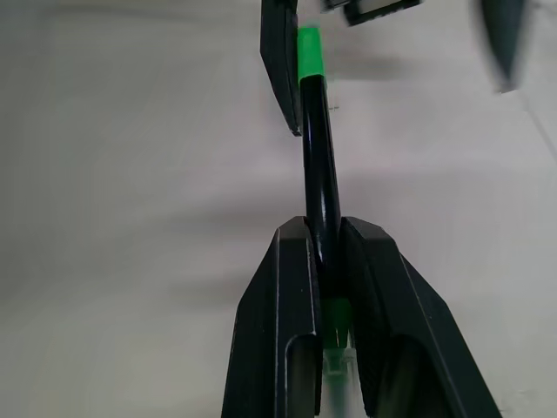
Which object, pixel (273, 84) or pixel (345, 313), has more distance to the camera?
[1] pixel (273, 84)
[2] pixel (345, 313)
1

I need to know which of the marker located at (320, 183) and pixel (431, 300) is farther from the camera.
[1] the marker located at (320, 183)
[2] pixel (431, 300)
1

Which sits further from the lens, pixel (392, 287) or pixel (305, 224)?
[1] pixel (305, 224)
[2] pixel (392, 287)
1

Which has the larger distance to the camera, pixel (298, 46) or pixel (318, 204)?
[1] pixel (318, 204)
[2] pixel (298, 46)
2

